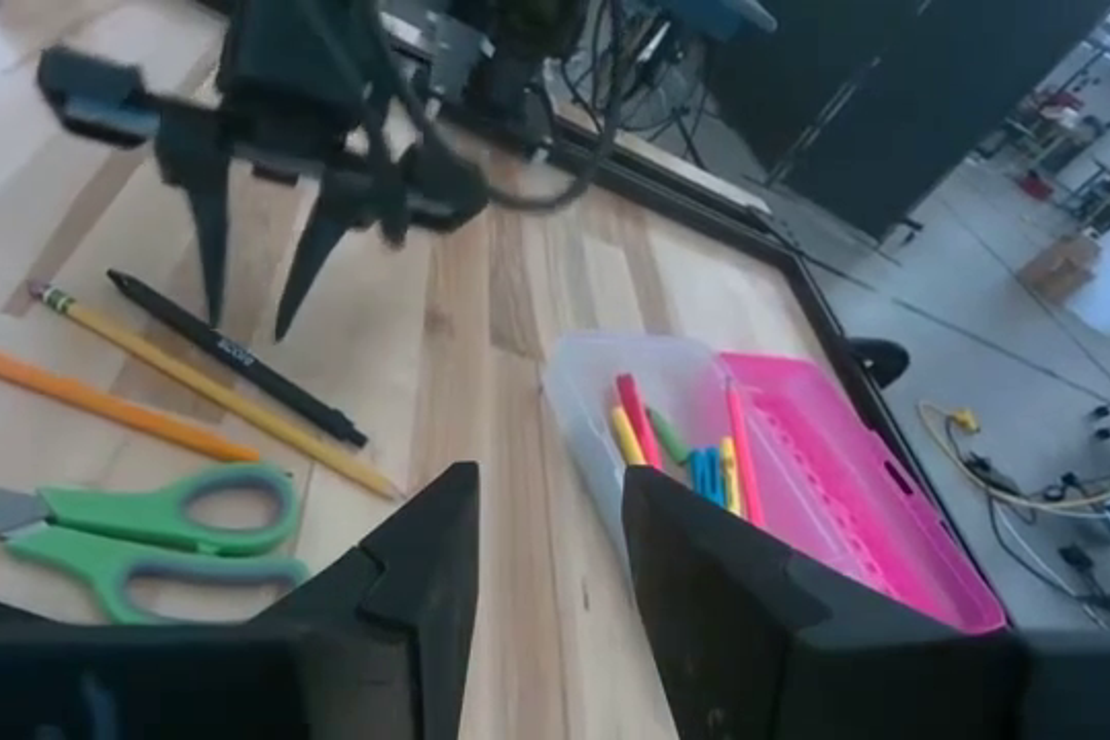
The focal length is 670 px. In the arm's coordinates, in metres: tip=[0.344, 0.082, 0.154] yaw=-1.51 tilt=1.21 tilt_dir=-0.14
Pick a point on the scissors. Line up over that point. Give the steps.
Scissors: pixel (112, 537)
Going straight down, the gripper lands: below the image
Error right in the image: about -0.076 m
Error up in the image: about 0.064 m
Image right, in the arm's axes = (cos(yaw), sin(yaw)) = (cos(-1.51), sin(-1.51)) = (0.061, -0.998)
Image up, in the arm's axes = (-sin(yaw), cos(yaw)) = (0.998, 0.061)
Move = error right * image right + error up * image up = -0.076 * (0.061, -0.998) + 0.064 * (0.998, 0.061) = (0.059, 0.080) m
Target = tip + move = (0.344, 0.082) + (0.059, 0.080) = (0.403, 0.162) m
Distance to move = sqrt(0.059^2 + 0.080^2) = 0.099 m
Lined up already (within 0.02 m)? 0.099 >= 0.02, so no
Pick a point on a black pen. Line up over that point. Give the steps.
Black pen: pixel (190, 327)
Going straight down, the gripper lands: below the image
Error right in the image: about -0.084 m
Error up in the image: about 0.171 m
Image right, in the arm's axes = (cos(yaw), sin(yaw)) = (cos(-1.51), sin(-1.51)) = (0.061, -0.998)
Image up, in the arm's axes = (-sin(yaw), cos(yaw)) = (0.998, 0.061)
Move = error right * image right + error up * image up = -0.084 * (0.061, -0.998) + 0.171 * (0.998, 0.061) = (0.166, 0.094) m
Target = tip + move = (0.344, 0.082) + (0.166, 0.094) = (0.510, 0.176) m
Distance to move = sqrt(0.166^2 + 0.094^2) = 0.191 m
Lined up already (within 0.02 m)? 0.191 >= 0.02, so no
